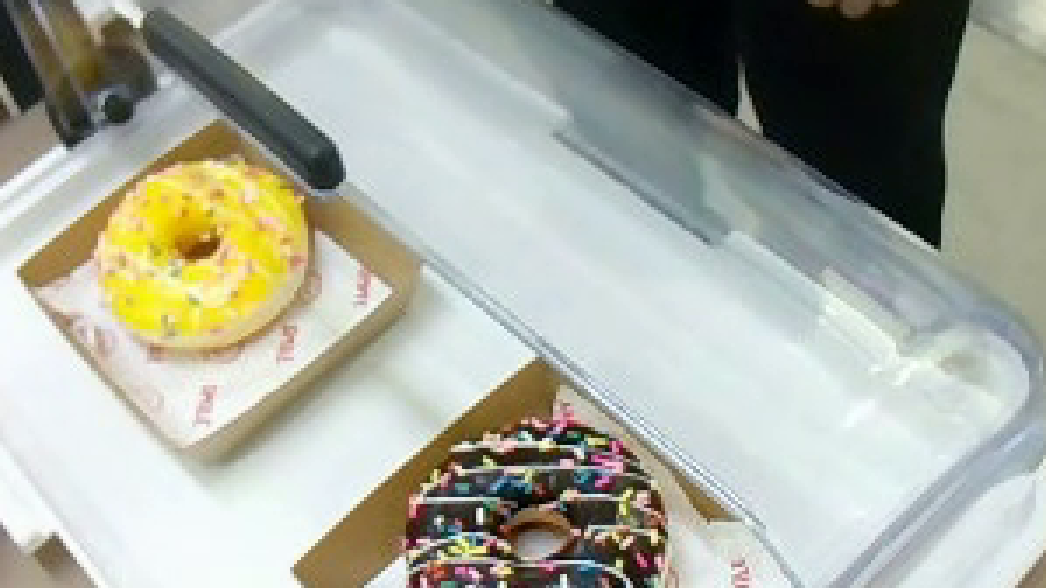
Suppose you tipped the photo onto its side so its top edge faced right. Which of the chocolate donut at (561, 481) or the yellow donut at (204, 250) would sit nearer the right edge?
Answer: the yellow donut
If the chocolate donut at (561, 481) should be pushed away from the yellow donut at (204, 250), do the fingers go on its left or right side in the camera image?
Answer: left
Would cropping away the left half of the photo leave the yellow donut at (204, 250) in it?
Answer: no
